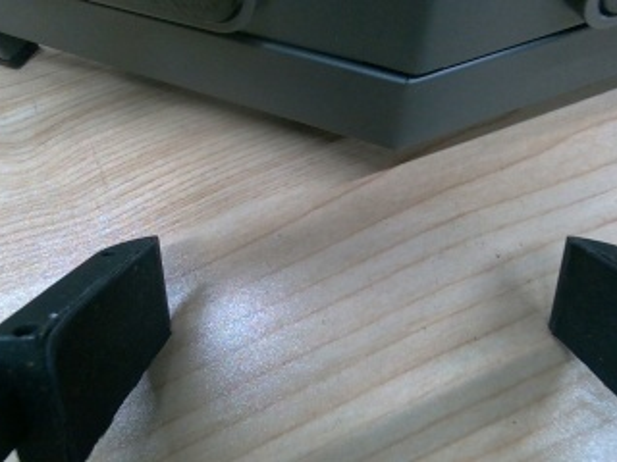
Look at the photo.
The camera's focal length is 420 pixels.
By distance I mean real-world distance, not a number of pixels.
**The spot at pixel column 288, row 308 to the spot at pixel column 565, row 349, how far?**
The distance is about 8.7 cm.

**For the log: distance between the spot at pixel column 197, row 164 and the spot at pixel column 423, row 389?**
That's roughly 11.0 cm.

**Give the depth of the spot at pixel column 197, row 164 relative to the camera.**
15.8 cm or so.

